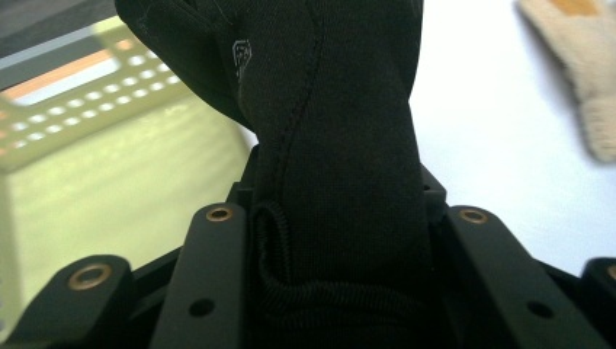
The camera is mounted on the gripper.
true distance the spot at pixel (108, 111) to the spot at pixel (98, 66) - 2 in
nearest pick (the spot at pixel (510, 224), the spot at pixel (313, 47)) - The spot at pixel (313, 47)
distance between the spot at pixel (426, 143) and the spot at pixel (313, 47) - 8 in
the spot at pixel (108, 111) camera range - 10 in
